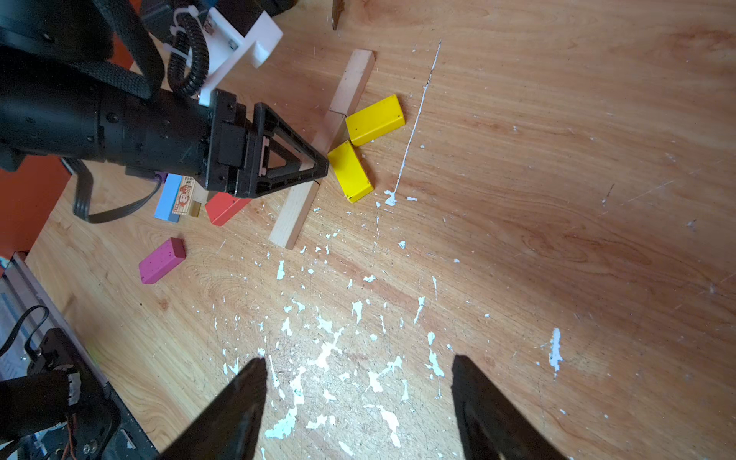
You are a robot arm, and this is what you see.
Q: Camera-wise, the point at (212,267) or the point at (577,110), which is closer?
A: The point at (577,110), I think.
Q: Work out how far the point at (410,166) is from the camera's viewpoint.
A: Somewhere near 26.4 cm.
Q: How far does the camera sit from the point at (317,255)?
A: Estimated at 27.6 cm.
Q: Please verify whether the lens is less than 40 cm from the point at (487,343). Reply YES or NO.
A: YES
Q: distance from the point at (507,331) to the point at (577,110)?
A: Close to 18.9 cm.
